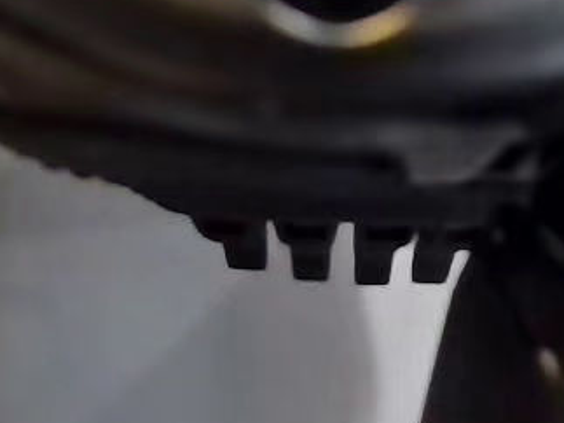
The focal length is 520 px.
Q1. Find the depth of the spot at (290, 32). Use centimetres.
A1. 4.6

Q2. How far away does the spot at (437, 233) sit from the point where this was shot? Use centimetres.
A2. 7.9

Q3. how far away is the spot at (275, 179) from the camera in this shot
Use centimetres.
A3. 5.8

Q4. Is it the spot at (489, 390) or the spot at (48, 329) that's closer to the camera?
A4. spot at (489, 390)

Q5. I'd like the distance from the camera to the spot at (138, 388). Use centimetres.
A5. 19.2

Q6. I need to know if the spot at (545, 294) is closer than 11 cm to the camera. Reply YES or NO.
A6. YES

